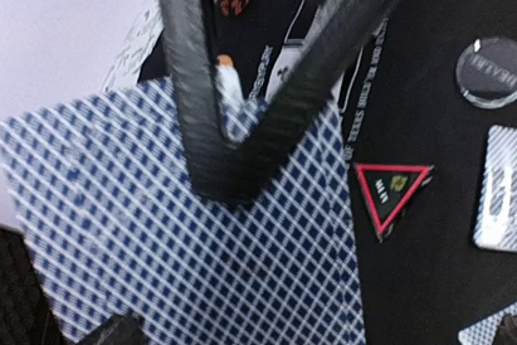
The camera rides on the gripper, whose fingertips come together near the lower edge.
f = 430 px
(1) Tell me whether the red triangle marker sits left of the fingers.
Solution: no
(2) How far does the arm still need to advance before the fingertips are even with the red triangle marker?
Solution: 211 mm
